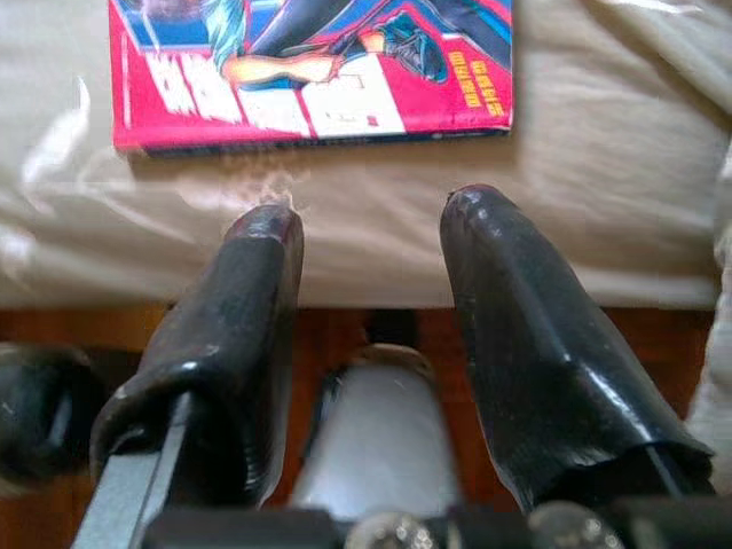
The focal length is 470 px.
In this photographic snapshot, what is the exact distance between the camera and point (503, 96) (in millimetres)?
220

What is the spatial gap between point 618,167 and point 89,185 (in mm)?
283

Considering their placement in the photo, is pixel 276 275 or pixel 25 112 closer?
pixel 276 275

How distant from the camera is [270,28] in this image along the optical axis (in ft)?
0.768

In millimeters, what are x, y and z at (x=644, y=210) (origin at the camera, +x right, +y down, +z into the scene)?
(137, -32, 224)

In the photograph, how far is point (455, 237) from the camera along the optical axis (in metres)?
0.091

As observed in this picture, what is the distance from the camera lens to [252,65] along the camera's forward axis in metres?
0.236

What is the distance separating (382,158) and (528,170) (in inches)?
2.90

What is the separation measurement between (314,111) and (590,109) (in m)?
0.136

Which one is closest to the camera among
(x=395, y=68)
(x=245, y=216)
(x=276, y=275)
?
(x=276, y=275)

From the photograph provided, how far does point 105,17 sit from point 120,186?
9.3 centimetres

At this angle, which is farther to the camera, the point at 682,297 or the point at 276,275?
the point at 682,297

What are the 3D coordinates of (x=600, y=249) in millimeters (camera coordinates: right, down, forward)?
(121, -13, 236)

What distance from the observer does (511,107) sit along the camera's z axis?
220mm

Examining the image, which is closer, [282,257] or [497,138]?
[282,257]

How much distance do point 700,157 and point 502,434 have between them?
0.698ft

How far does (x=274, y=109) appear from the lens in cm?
23.5

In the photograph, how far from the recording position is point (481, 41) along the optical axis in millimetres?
221

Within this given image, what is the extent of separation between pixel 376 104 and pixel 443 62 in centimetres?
3.9

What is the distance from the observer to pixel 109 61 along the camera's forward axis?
0.818 feet

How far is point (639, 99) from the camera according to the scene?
21.6 cm

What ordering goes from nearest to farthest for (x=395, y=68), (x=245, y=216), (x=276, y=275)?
(x=276, y=275)
(x=245, y=216)
(x=395, y=68)

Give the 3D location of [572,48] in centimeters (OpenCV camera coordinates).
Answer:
(9.9, -10.9, 21.8)
